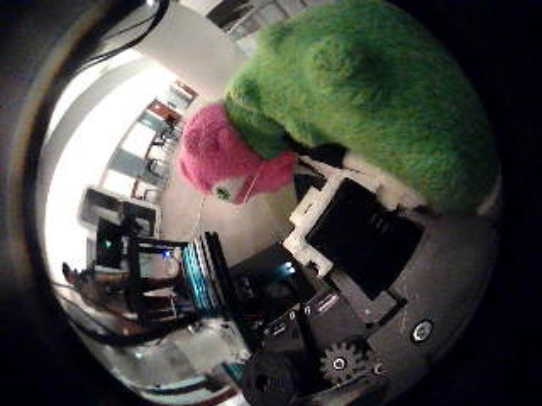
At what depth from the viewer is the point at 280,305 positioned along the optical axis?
1.696 feet

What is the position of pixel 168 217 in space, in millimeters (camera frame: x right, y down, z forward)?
(-2283, 400, 2434)

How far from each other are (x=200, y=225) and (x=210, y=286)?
62.59 inches

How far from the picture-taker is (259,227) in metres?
1.173

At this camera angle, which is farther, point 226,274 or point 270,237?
point 270,237

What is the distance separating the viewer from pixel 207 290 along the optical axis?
0.922ft

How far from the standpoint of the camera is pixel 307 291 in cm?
49.2

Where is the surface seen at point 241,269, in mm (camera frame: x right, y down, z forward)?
(-165, 421, 702)

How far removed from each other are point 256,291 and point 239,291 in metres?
0.045

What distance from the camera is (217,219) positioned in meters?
1.492

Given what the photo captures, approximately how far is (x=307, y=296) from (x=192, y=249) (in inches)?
20.64

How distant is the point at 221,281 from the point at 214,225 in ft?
4.394

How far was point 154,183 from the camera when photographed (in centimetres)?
348.4

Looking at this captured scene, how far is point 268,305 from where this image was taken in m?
0.542

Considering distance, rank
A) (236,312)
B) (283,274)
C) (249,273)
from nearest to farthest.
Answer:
(236,312) → (283,274) → (249,273)

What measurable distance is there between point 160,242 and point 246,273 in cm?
98.5

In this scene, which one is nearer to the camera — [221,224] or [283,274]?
[283,274]

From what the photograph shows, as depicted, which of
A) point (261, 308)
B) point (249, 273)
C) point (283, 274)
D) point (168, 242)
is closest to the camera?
point (283, 274)

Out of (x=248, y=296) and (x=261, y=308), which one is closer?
(x=248, y=296)

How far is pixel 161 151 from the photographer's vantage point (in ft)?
12.859

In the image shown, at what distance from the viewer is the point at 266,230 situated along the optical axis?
113.1 centimetres

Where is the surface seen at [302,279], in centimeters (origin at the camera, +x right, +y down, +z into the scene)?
(15.3, 36.9, 52.0)

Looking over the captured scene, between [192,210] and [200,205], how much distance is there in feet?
0.856
